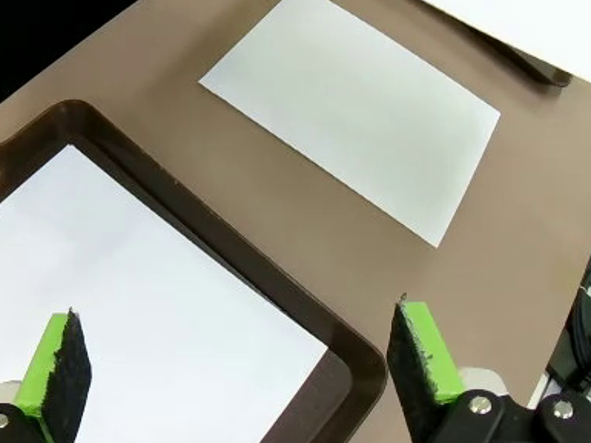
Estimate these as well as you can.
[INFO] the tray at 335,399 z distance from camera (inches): 16.8
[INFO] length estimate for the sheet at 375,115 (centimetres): 29.4
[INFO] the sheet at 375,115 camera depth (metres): 0.581
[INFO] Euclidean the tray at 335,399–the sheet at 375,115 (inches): 11.8
